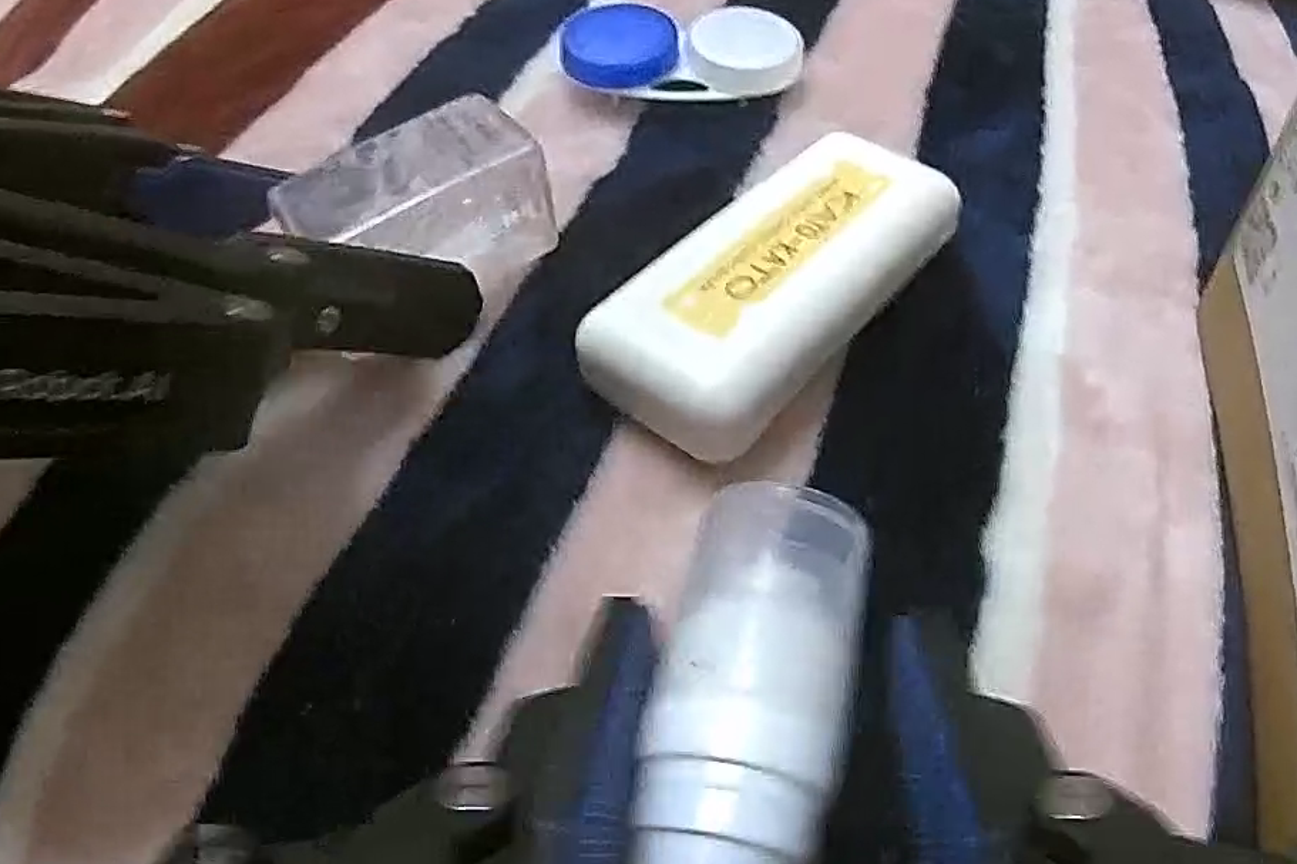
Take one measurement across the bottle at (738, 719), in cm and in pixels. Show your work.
Physical size ≈ 2.4 cm
Edge pixels: (650, 702), (844, 741)
Size in pixels = √((844 − 650)² + (741 − 702)²) = 198 px
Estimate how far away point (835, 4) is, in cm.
25.4
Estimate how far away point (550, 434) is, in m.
0.147
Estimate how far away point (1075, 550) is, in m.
0.138
